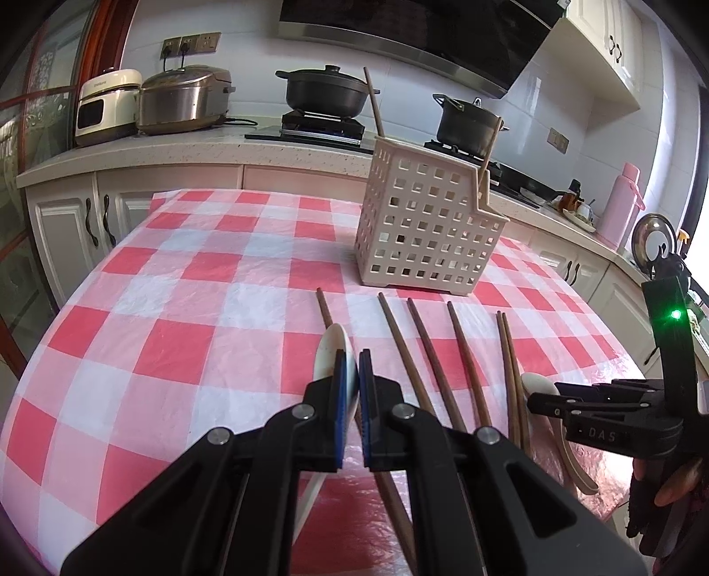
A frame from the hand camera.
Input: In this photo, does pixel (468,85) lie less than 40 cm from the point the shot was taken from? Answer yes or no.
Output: No.
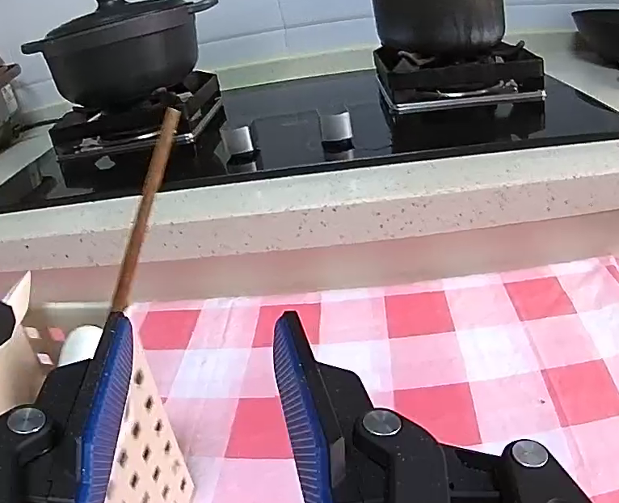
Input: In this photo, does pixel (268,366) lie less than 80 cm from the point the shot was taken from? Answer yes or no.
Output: Yes.
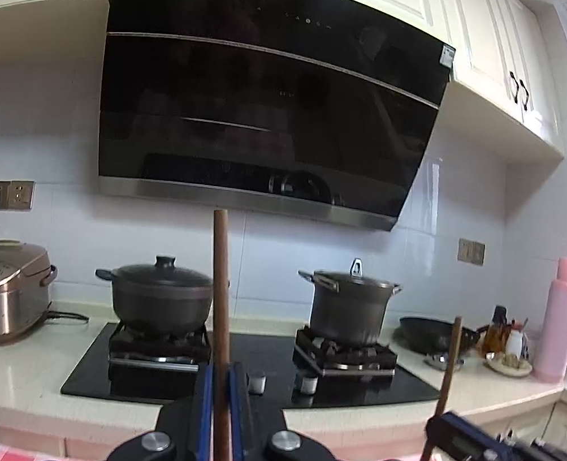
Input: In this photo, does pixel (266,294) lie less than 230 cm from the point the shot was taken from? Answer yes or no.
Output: Yes.
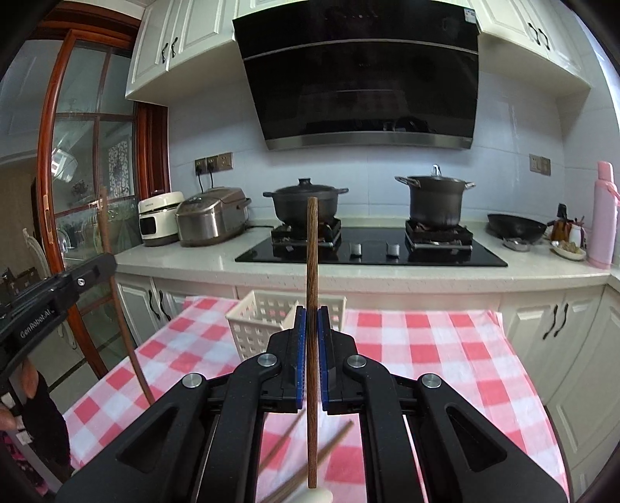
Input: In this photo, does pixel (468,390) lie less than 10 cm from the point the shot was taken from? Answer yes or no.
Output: No.
